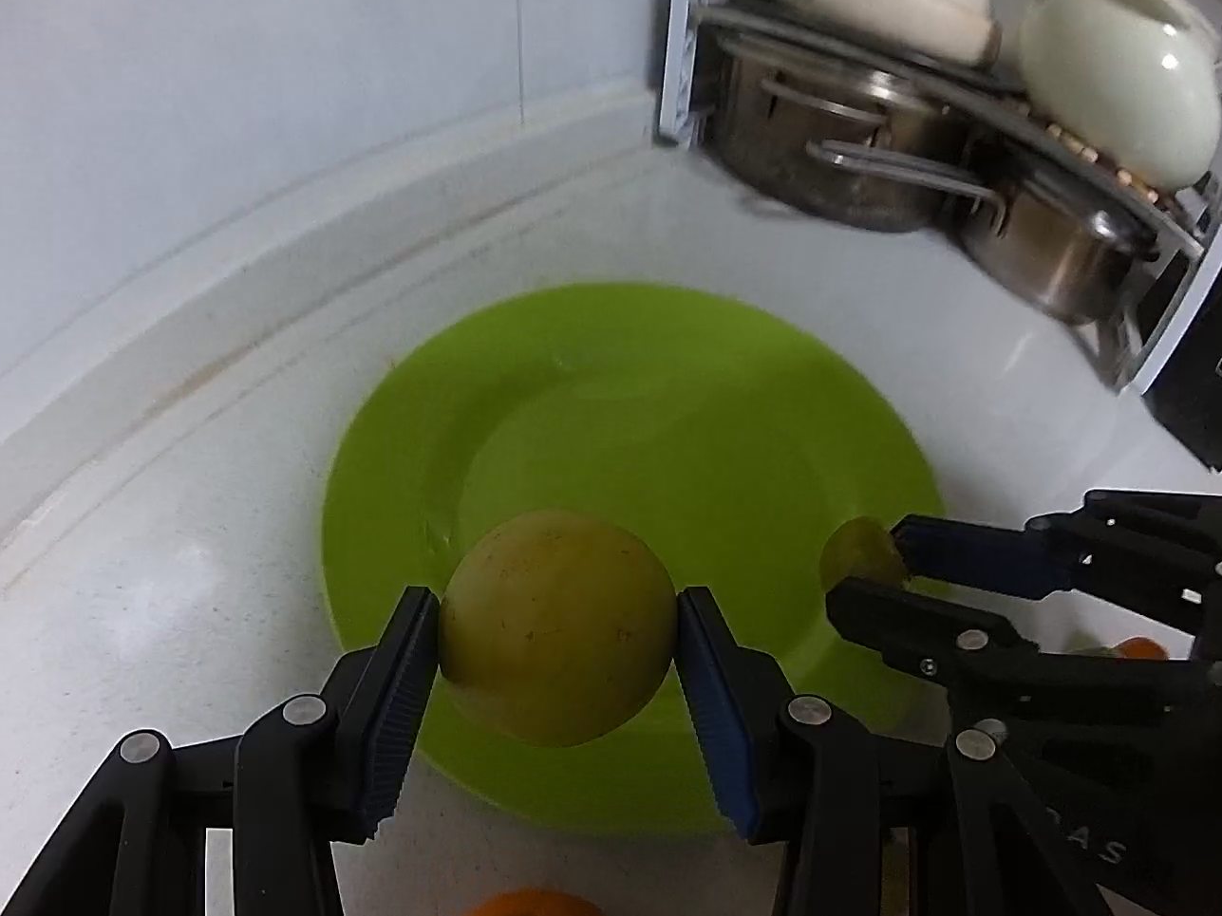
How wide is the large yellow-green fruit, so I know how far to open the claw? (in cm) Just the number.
4.5
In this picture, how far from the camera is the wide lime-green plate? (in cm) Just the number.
22.9
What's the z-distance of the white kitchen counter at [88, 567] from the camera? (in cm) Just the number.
18.6
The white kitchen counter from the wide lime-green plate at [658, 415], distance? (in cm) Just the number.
25.1
